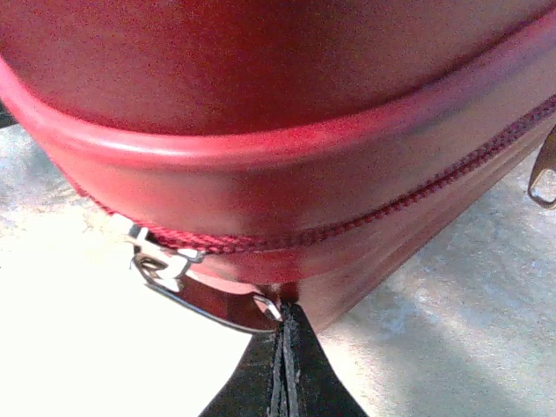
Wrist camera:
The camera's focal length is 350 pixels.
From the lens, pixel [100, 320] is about 17.7 cm away.
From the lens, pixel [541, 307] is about 16.3 cm away.
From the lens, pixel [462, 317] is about 16.3 cm away.
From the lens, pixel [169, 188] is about 5.3 cm away.
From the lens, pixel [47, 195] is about 22.5 cm away.
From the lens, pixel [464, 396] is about 14.6 cm away.
